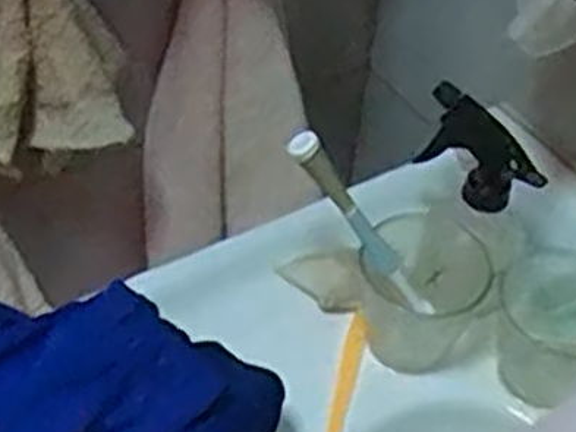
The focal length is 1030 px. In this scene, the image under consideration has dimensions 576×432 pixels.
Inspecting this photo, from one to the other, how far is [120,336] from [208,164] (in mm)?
240

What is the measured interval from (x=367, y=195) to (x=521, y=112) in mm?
136

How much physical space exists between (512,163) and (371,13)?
25.9 centimetres

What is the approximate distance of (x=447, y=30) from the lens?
79.7 centimetres

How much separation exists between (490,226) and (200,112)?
22.8 cm

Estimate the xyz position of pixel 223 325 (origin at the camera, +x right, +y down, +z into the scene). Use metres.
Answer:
(-0.041, 0.071, 0.672)

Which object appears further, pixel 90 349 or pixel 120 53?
pixel 120 53

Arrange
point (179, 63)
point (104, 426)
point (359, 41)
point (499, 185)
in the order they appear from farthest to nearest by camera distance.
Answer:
point (359, 41) → point (179, 63) → point (499, 185) → point (104, 426)

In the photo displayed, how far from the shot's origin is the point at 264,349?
0.676 m

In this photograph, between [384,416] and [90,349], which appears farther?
[384,416]

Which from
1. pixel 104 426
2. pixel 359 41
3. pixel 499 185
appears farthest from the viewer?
pixel 359 41

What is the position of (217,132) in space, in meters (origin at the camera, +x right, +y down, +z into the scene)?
(-0.052, -0.062, 0.766)

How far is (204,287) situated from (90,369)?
0.465 feet

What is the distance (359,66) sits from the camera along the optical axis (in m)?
0.893

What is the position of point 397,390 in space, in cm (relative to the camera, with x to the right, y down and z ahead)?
(7.2, 11.4, 68.2)

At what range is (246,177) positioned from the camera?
0.795 meters

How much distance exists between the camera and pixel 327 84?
881mm

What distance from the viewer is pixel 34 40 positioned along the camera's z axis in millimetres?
664

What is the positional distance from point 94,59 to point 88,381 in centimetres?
22.6

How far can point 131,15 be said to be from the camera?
702 mm

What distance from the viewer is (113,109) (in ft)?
2.275

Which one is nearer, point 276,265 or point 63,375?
point 63,375

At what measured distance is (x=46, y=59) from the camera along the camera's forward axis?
0.676m
